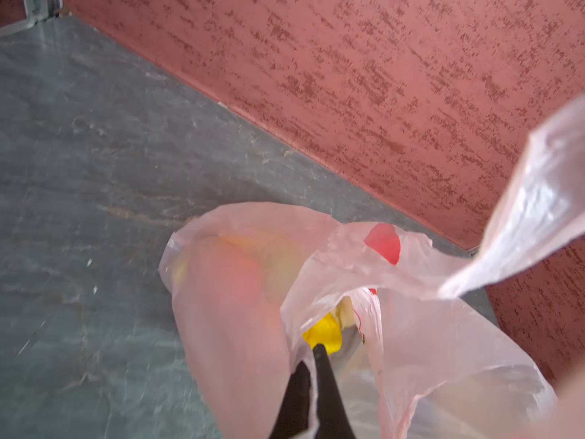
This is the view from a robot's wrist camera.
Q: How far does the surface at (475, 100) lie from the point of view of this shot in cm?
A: Somewhere near 46.9 centimeters.
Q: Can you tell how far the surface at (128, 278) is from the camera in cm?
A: 28.4 centimeters.
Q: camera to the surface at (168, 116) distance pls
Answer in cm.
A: It's roughly 43.6 centimeters from the lens.
